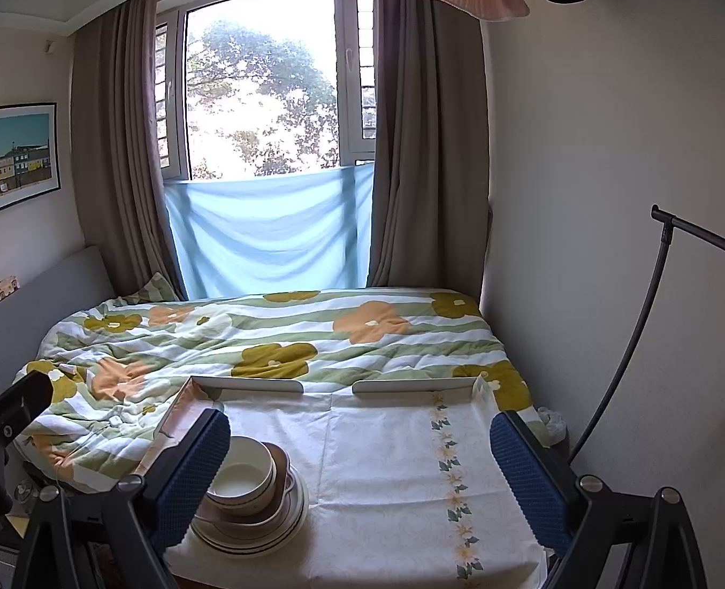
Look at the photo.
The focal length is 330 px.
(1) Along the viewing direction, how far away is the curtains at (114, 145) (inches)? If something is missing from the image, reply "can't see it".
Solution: 49.3 inches
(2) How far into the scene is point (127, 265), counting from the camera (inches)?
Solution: 60.4 inches
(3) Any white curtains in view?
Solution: no
